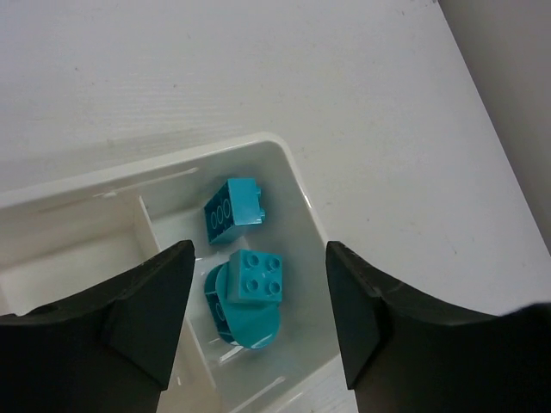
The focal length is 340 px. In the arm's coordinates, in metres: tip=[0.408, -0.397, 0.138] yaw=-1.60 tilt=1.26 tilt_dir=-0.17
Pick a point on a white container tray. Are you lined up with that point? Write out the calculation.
White container tray: pixel (75, 231)
Going straight down, the gripper lands at: (215, 276)
Gap right in the picture ≈ -0.089 m
Gap up in the picture ≈ 0.022 m
Picture right, in the arm's axes = (cos(yaw), sin(yaw)) = (cos(-1.60), sin(-1.60)) = (-0.029, -1.000)
Picture up, in the arm's axes = (-sin(yaw), cos(yaw)) = (1.000, -0.029)
Move = gap right · picture right + gap up · picture up = -0.089 · (-0.029, -1.000) + 0.022 · (1.000, -0.029) = (0.025, 0.088) m
Goal = tip + move = (0.408, -0.397) + (0.025, 0.088) = (0.433, -0.309) m
Length of the move = √(0.025² + 0.088²) = 0.091 m
Lined up (within 0.02 m)? 0.091 ≥ 0.02, so no
